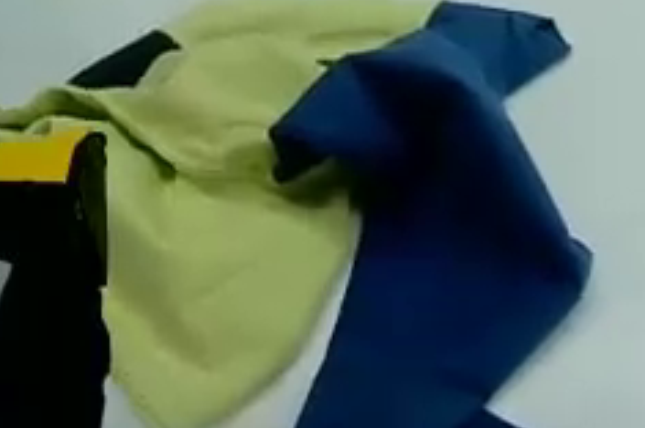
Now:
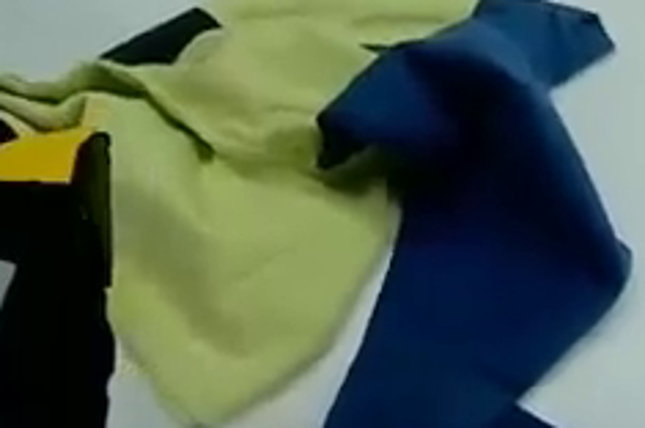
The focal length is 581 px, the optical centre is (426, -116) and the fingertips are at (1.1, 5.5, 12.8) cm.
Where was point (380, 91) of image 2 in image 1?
[330, 105]
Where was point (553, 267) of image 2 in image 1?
[510, 272]
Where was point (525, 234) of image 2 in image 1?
[480, 240]
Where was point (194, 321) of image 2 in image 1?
[160, 334]
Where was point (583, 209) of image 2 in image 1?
[537, 213]
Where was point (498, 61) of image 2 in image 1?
[450, 70]
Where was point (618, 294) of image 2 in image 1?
[579, 296]
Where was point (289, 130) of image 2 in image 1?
[246, 146]
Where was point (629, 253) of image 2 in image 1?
[589, 254]
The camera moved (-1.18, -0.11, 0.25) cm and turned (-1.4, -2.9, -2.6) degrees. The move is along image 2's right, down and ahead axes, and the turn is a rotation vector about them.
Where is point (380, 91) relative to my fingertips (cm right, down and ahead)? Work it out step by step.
Match in image 1: (330, 105)
Lens distortion: too large to triangulate
Depth by eye ~ 20.2 cm
Right of the camera ~ -1.7 cm
Down from the camera ~ 7.6 cm
Offset = (right, down, depth) - fingertips = (-1.7, 7.6, 20.2) - (1.1, 5.5, 12.8) = (-2.8, 2.1, 7.4) cm
Between the fingers? no
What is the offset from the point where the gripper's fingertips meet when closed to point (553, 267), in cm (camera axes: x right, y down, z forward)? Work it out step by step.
Match in image 1: (510, 272)
Lens distortion: too large to triangulate
Depth by eye ~ 16.9 cm
Right of the camera ~ 4.5 cm
Down from the camera ~ 13.5 cm
Offset = (right, down, depth) - fingertips = (4.5, 13.5, 16.9) - (1.1, 5.5, 12.8) = (3.4, 8.0, 4.1) cm
Between the fingers? no
